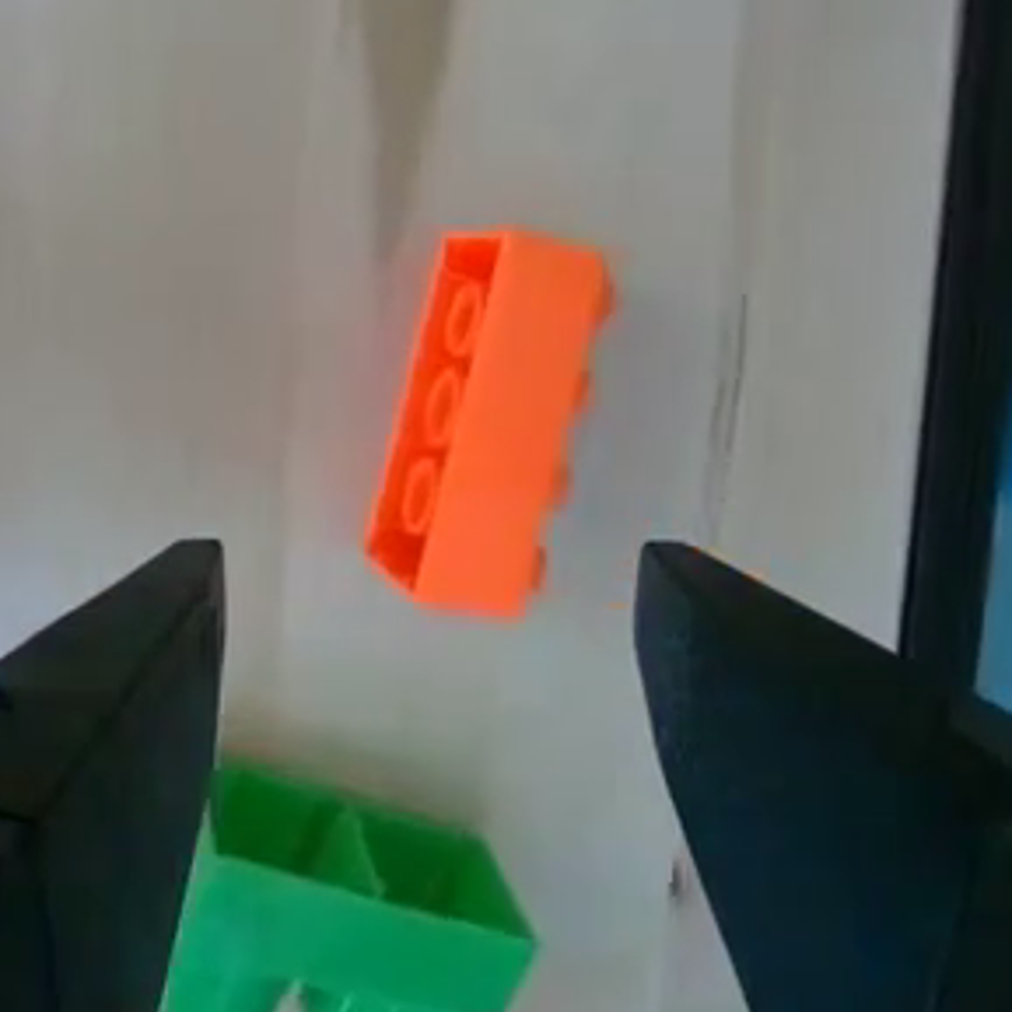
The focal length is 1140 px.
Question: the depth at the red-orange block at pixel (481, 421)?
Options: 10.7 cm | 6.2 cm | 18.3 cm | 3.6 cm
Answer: 18.3 cm

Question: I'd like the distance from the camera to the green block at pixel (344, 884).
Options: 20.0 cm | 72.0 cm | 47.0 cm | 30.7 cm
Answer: 20.0 cm

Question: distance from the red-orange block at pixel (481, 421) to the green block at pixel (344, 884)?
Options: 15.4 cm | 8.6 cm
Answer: 8.6 cm

